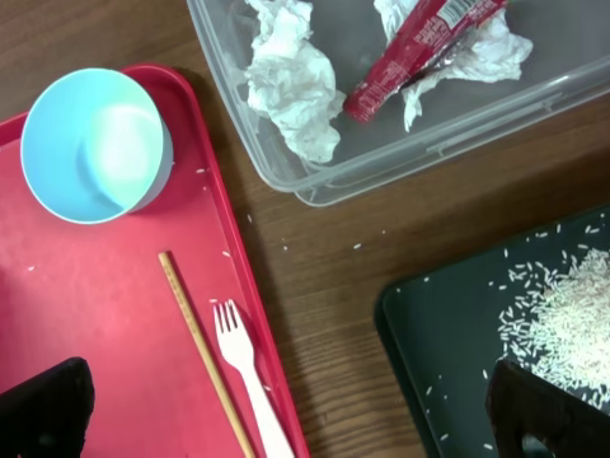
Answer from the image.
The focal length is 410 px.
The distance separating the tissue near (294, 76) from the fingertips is 0.249 m.
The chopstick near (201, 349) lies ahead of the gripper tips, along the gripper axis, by 0.194 m.
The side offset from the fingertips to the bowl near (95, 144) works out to 0.171 m to the left.
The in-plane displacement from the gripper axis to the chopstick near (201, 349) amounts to 0.074 m to the left and 0.160 m down.
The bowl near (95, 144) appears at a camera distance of 0.358 m.
